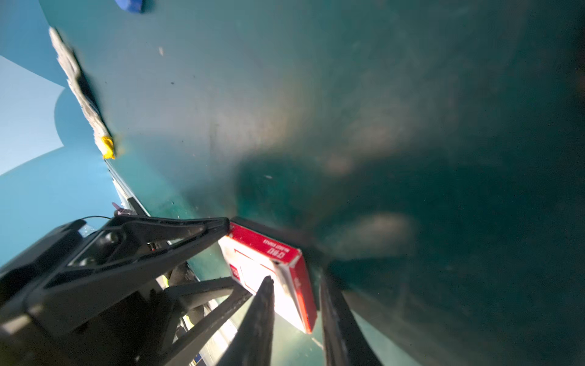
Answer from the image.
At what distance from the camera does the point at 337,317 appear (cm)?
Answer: 6.8 cm
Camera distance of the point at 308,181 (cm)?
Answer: 8.4 cm
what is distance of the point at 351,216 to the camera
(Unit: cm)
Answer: 7.5 cm
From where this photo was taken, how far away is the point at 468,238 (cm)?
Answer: 5.3 cm
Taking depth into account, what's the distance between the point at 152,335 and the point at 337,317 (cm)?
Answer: 12.2 cm
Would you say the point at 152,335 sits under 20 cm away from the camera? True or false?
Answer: true
